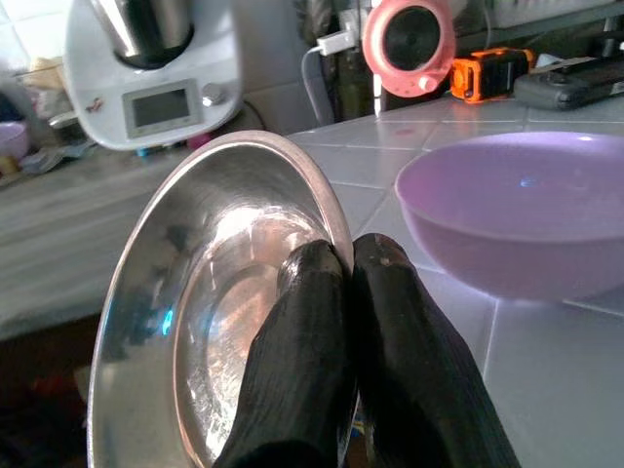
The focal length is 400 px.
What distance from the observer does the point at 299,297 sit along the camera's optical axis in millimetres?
70

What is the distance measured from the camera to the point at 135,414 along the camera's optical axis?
17.1 centimetres

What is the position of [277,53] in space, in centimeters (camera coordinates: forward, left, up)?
(87.5, 7.8, 39.1)

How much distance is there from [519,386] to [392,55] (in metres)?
0.52

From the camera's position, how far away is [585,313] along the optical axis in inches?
7.95

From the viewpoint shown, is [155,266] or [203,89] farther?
[203,89]

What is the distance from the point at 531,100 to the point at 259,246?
1.639 feet

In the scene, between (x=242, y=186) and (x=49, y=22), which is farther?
(x=49, y=22)

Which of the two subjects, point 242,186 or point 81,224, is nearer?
point 242,186

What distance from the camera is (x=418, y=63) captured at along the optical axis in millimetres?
592

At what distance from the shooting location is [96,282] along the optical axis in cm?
33.5

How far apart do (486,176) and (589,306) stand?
92 millimetres

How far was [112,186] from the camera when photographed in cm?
55.3

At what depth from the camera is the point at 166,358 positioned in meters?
0.18

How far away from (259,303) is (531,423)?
0.12 m

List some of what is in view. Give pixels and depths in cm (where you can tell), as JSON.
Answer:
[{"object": "lilac bowl", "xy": [517, 210]}, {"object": "shiny silver bowl", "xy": [223, 292], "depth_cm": 18.0}]

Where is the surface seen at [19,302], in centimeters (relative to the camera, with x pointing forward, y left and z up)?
(33.1, 24.6, -6.0)

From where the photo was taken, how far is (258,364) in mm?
63
